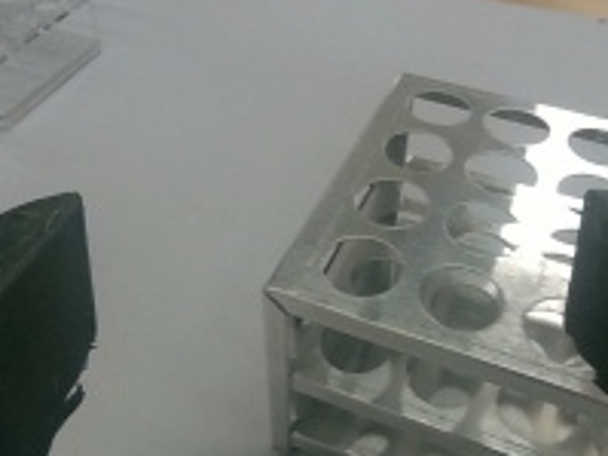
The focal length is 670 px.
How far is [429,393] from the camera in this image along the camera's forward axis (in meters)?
0.166

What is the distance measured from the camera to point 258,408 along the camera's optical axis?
0.209m

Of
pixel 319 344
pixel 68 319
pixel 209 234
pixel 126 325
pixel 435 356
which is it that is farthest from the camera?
pixel 209 234

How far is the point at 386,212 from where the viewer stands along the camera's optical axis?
17.4cm

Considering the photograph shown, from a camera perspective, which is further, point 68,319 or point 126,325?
point 126,325

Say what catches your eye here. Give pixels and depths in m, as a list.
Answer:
- metal rack (462, 298): 0.149 m

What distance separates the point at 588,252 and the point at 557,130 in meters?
0.109

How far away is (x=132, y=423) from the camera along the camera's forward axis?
0.204 meters

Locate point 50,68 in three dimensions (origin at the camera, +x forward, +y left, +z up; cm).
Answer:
(34.6, 13.4, 8.4)

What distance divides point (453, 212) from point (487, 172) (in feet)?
0.085

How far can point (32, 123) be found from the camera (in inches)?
12.52

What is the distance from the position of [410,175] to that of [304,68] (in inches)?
7.72

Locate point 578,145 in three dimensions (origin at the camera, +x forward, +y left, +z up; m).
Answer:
(0.197, -0.081, 0.024)

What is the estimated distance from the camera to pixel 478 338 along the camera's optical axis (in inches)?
5.49

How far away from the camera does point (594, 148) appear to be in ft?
0.642

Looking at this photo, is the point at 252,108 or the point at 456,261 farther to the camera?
the point at 252,108

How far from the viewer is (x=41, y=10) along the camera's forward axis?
0.333m

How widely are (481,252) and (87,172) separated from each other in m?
0.195
